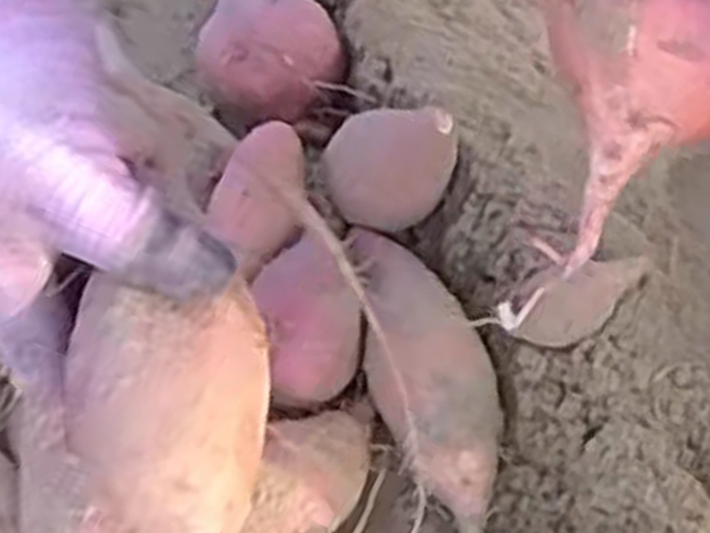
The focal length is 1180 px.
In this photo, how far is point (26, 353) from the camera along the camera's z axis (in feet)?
1.288

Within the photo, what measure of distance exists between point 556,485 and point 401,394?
7.6cm

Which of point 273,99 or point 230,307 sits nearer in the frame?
point 230,307

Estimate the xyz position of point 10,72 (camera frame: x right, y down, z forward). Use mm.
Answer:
(-101, -57, 360)

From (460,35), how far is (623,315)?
0.707ft

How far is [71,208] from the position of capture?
1.170ft

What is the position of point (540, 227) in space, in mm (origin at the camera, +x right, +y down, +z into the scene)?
(85, -18, 539)

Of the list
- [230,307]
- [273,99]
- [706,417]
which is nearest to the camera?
[230,307]

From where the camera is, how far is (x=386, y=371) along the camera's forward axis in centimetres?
49.6

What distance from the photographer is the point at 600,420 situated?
472 millimetres

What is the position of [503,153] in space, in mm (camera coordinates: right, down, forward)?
(71, -53, 559)

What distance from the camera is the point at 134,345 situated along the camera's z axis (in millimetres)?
356

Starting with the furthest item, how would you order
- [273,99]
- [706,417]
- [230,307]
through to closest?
[273,99]
[706,417]
[230,307]

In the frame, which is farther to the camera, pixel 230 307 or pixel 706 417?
pixel 706 417

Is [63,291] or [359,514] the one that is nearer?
[63,291]

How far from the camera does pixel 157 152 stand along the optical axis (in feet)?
1.481

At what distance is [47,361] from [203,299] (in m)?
0.066

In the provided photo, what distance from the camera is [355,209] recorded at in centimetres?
55.8

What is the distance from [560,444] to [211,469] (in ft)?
0.627

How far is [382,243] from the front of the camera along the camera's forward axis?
55.7 centimetres

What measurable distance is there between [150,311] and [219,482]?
0.057m

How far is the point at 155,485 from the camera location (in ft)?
1.104

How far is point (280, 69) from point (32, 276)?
0.269 m
